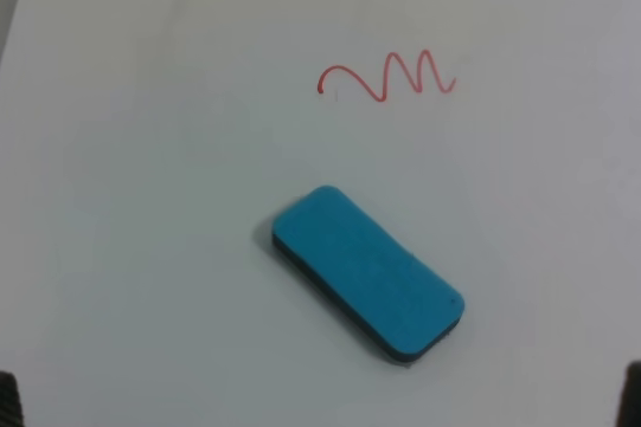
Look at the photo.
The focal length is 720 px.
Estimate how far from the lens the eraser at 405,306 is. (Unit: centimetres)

36.9

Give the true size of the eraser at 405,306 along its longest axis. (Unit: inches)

4.3

